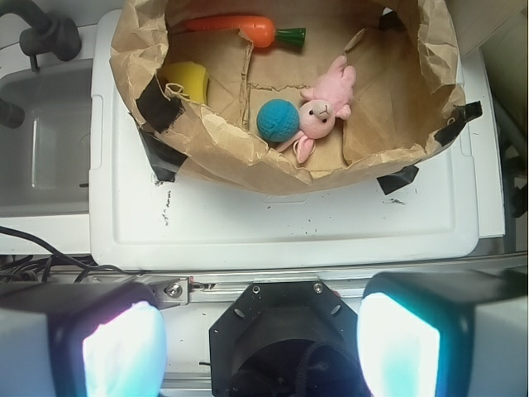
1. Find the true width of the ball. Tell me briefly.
Width-wise, the ball comes in at 3.8 cm.
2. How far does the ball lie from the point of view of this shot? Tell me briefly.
The distance from the camera to the ball is 24.7 cm.
